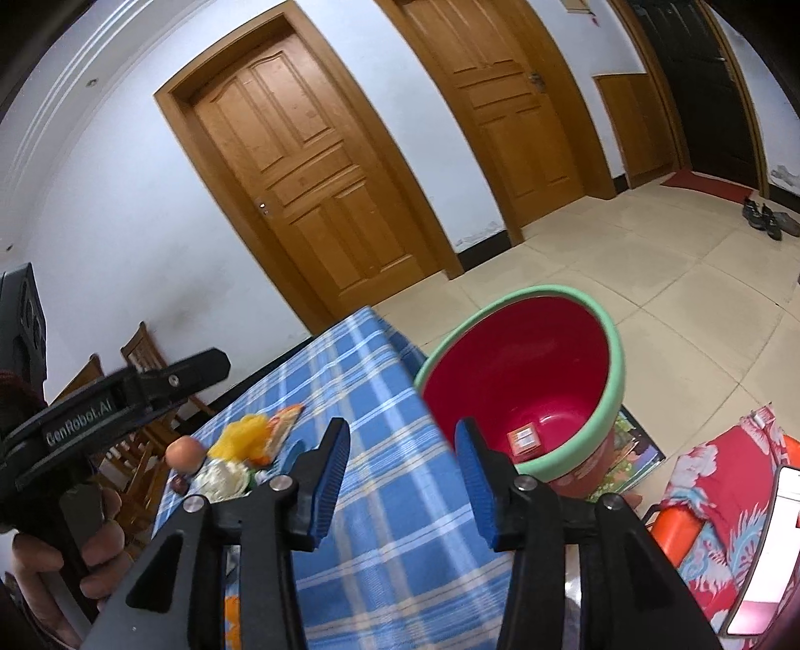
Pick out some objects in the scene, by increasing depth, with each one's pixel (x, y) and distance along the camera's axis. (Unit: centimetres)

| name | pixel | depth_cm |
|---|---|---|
| red bucket with green rim | [549, 359] | 41.2 |
| orange snack packet | [524, 442] | 44.4 |
| brown wooden door | [299, 151] | 146.7 |

